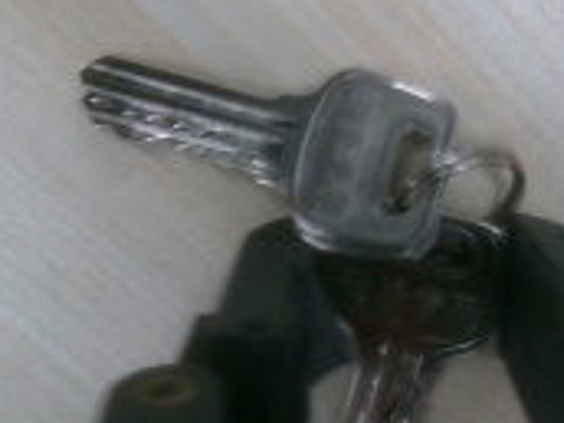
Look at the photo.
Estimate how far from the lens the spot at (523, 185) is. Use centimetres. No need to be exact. 10
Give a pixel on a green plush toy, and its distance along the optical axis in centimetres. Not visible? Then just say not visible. not visible
